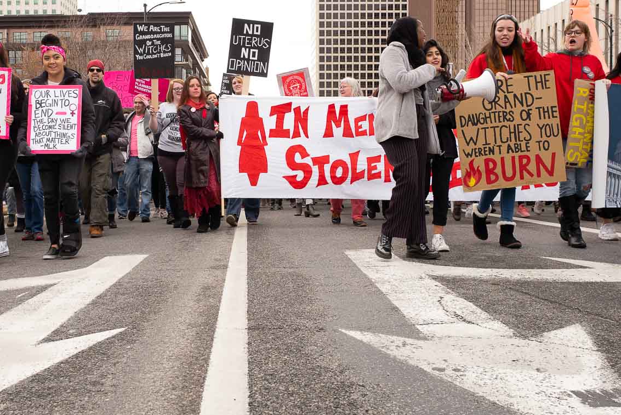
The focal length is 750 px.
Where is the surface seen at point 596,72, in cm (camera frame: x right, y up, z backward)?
(283, 134, -772)

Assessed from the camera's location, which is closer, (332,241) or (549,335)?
(549,335)

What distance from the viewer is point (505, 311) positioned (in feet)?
13.3

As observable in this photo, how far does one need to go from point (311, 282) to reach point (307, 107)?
650 cm

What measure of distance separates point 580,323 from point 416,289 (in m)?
1.18

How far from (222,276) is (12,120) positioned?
287 centimetres

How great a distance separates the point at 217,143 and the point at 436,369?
822 centimetres

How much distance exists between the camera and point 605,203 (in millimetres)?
7666

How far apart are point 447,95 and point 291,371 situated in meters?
4.25

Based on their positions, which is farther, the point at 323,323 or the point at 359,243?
the point at 359,243

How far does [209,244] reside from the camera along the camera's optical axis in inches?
319

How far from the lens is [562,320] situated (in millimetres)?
3815

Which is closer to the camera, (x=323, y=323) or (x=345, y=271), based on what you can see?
(x=323, y=323)

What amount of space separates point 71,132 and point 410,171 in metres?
3.20

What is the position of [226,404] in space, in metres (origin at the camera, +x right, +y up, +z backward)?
(-0.28, -0.65, -2.42)

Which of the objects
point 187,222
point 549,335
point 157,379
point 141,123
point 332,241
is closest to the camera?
point 157,379

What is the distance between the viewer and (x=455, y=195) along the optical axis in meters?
11.6

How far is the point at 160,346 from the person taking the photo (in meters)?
3.26

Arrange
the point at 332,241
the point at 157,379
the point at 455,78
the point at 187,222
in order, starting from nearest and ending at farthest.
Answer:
the point at 157,379
the point at 455,78
the point at 332,241
the point at 187,222

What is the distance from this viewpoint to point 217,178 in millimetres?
10439

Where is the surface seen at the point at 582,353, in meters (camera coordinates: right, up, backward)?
(1.12, -0.60, -3.16)

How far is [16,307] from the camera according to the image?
431 cm

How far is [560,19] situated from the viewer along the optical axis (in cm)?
6641
